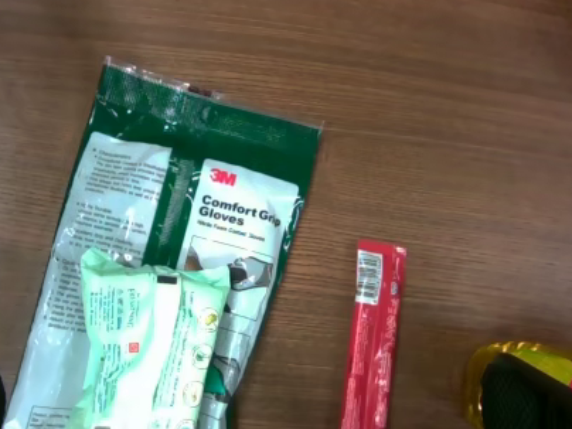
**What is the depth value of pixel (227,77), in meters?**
0.296 m

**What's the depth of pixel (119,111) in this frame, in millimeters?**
271 mm

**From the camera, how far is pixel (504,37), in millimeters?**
343 mm

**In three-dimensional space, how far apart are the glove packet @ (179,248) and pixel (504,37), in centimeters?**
27.4 cm

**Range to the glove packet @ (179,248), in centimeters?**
26.3 cm

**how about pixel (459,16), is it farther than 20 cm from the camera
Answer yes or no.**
yes

